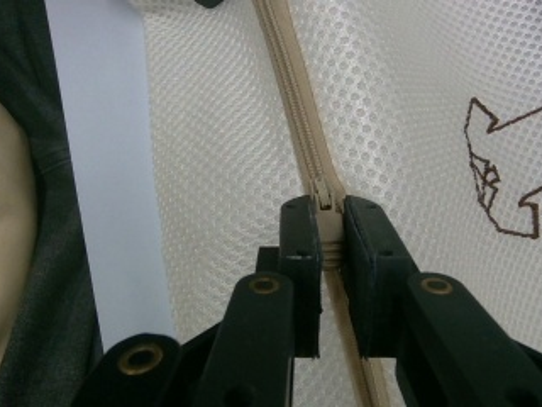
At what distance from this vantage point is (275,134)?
0.135 metres

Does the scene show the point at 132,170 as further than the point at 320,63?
Yes

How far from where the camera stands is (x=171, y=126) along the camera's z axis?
15.5 cm

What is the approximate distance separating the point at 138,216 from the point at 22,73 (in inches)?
7.50

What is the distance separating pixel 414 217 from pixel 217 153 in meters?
0.079

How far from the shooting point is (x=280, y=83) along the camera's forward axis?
12.0 centimetres

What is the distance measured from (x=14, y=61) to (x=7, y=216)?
11.6cm

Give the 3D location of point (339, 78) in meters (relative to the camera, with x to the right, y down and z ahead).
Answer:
(0.024, -0.043, 0.127)

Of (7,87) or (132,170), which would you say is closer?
(132,170)

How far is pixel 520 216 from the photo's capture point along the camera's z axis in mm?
145

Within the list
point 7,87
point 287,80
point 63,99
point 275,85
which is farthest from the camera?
point 7,87

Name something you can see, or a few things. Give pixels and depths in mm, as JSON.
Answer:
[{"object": "brown outline logo", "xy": [522, 167], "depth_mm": 147}]

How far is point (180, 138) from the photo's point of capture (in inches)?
6.00

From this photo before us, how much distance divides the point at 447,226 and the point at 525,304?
45 millimetres

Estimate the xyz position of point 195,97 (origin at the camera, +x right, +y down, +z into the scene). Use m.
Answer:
(-0.031, -0.044, 0.155)

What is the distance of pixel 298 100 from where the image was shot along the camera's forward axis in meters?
0.112

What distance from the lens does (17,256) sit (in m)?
0.222

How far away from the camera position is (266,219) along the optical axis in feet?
0.394
